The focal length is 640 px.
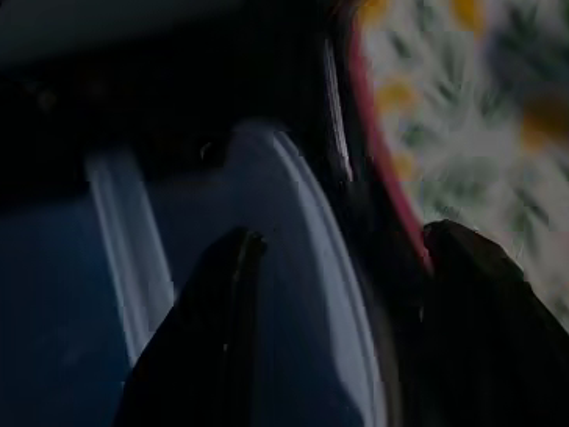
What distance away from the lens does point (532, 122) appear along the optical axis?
6.61 inches

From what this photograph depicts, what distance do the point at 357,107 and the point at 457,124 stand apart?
0.067m

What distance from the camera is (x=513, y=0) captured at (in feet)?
0.528

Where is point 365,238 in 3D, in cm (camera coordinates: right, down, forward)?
(3.6, 1.1, 28.8)

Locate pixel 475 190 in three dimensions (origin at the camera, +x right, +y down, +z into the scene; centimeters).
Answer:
(6.0, -0.7, 19.9)

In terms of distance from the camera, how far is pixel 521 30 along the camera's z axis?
162mm

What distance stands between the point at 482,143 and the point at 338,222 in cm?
11.6

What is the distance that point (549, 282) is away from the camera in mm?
177

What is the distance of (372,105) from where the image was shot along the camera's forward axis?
244 mm

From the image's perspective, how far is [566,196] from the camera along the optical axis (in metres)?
0.163

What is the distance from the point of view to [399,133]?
0.233 meters

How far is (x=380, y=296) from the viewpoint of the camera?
28.9cm

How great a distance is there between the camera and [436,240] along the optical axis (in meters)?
0.103

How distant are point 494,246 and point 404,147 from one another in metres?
0.140

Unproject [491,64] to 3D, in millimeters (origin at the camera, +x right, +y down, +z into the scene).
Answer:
(58, -42, 176)

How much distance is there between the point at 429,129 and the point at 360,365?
0.134m
